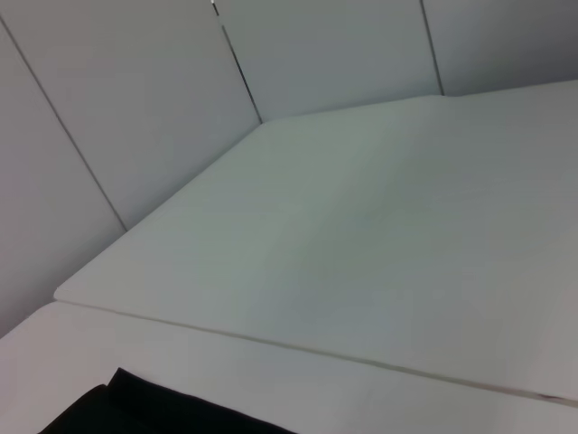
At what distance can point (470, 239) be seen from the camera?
0.558 meters

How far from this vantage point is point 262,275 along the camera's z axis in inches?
25.39

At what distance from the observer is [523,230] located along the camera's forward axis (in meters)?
0.541

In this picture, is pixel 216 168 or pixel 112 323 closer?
pixel 112 323

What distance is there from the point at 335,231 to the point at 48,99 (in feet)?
1.622

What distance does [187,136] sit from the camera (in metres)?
1.026

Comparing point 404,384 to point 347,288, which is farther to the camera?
point 347,288

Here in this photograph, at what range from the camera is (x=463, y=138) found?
757 mm

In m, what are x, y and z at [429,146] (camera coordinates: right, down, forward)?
(0.191, -0.103, 0.775)

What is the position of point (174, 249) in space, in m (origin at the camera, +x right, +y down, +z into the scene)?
(-0.173, 0.043, 0.794)

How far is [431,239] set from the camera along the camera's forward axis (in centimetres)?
58.2

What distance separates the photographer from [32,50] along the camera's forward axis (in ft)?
2.656

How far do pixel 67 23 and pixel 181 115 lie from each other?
244 millimetres

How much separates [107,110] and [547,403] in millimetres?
776

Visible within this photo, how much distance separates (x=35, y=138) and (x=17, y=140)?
2.6 cm

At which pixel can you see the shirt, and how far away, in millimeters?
(118,411), 523 millimeters

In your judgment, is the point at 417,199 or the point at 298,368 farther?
the point at 417,199

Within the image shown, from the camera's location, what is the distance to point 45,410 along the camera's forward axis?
0.572 meters
